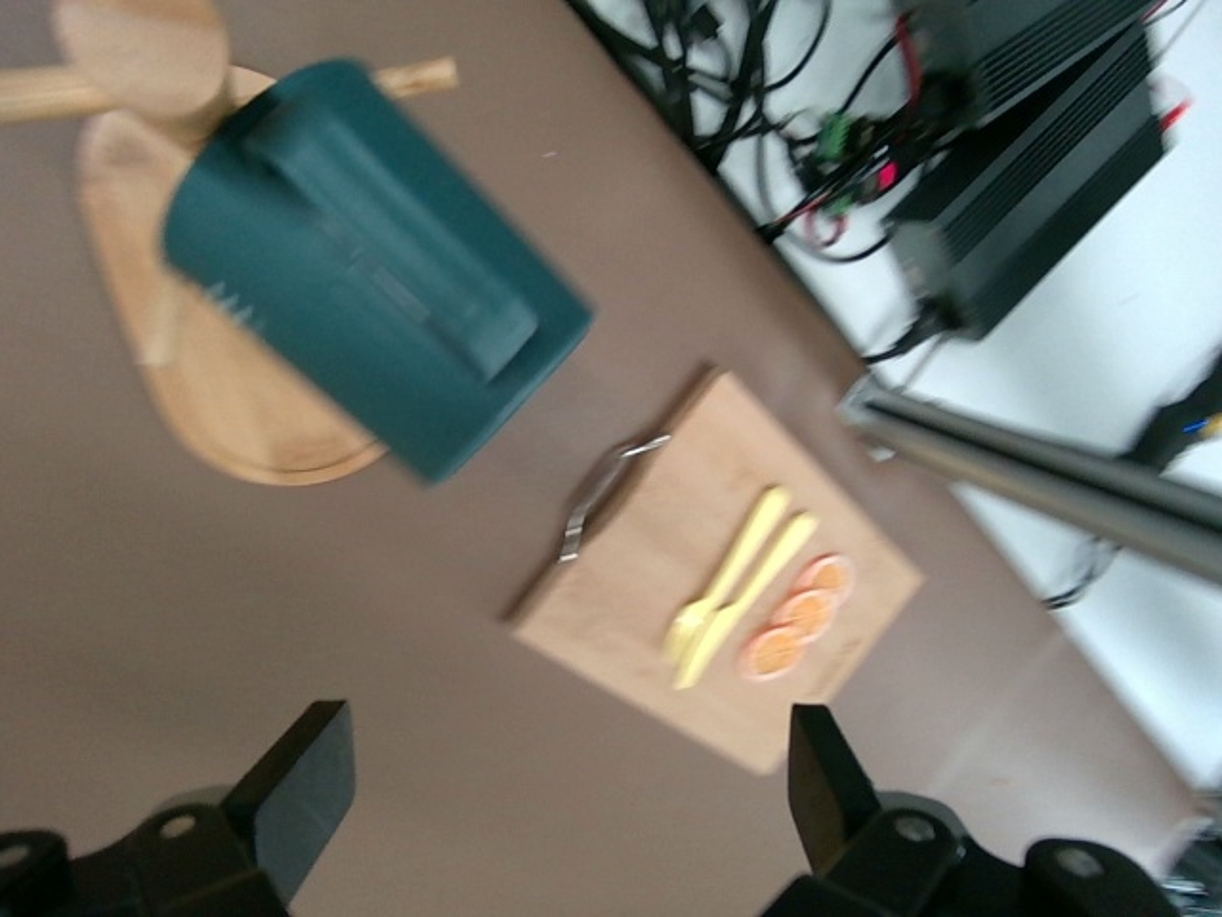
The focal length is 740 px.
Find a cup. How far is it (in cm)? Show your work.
Location: (363, 270)
Edge pixels: (285, 357), (461, 171)
Span in pixels = √((461 - 285)² + (357 - 171)²) = 256 px
Actual span ≈ 6.7 cm
Depth = focal length · actual span / span in pixels = 740 · 6.7 / 256 = 19.4 cm
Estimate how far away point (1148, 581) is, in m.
0.934
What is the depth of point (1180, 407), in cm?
83.4
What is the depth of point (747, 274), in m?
0.528
